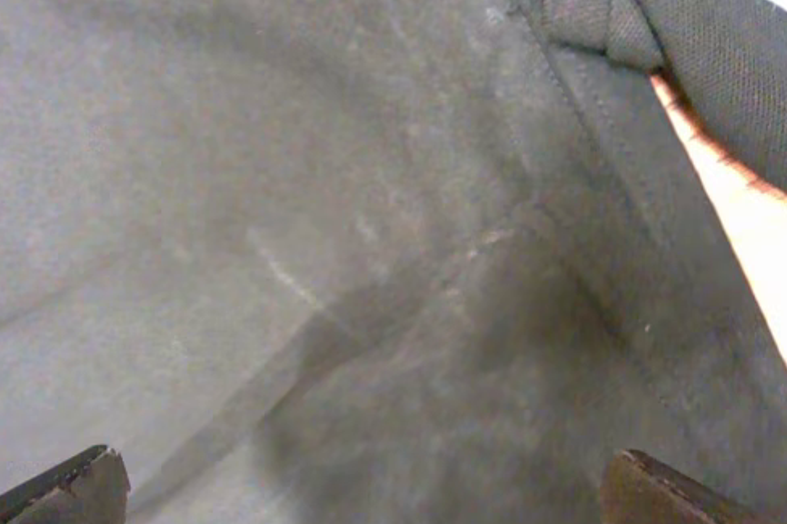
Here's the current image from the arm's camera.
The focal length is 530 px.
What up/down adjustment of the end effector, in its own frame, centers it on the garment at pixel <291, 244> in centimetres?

In the eye-in-hand camera, the up/down gap between the gripper's aim and the garment at pixel <291, 244> is 1.5 cm up.

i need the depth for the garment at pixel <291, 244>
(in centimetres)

From the viewpoint of this photo, the garment at pixel <291, 244> is 16.2 cm away.

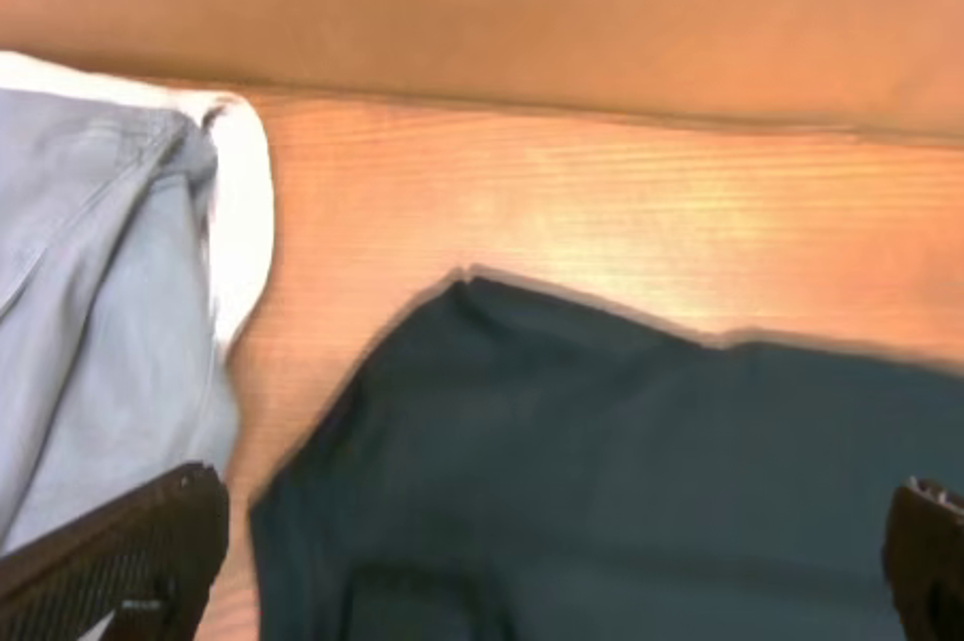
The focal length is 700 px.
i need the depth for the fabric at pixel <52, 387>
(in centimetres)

From the viewpoint of this photo, the fabric at pixel <52, 387> is 26.6 cm away.

